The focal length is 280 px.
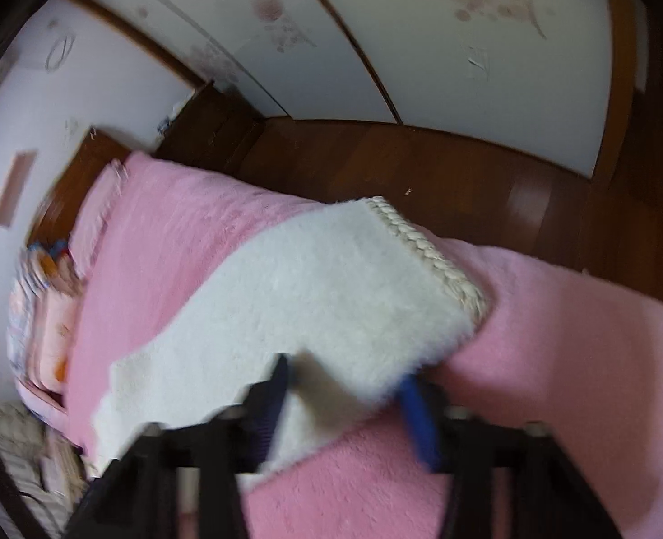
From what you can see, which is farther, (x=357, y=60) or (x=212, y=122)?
(x=212, y=122)

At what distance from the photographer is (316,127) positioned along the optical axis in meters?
1.263

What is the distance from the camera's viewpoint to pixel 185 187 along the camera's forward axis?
1.007 feet

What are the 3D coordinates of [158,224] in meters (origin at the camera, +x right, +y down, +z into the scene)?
(-0.239, -0.065, 0.324)

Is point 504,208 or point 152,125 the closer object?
point 504,208

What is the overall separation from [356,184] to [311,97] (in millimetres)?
522

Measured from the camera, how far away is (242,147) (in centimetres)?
151.8

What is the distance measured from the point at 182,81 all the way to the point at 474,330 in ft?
6.936

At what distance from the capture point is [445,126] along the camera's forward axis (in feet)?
2.630

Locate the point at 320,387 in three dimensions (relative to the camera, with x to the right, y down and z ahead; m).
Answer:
(-0.005, 0.050, 0.109)

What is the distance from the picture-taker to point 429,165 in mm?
838

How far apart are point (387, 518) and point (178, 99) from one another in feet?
6.902

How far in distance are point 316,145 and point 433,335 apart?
1.266 metres

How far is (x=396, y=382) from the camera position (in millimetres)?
97

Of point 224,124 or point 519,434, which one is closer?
point 519,434

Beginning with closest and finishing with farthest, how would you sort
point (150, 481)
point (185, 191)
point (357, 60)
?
point (150, 481), point (185, 191), point (357, 60)

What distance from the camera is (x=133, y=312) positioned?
0.277 metres

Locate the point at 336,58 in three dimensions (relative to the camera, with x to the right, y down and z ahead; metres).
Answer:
(0.007, -0.731, 0.748)

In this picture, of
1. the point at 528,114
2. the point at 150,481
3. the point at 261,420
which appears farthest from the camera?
the point at 528,114

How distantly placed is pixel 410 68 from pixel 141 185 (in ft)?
2.697

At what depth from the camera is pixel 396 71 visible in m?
0.676

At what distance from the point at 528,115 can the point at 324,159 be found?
830 mm

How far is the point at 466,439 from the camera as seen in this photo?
0.059 m
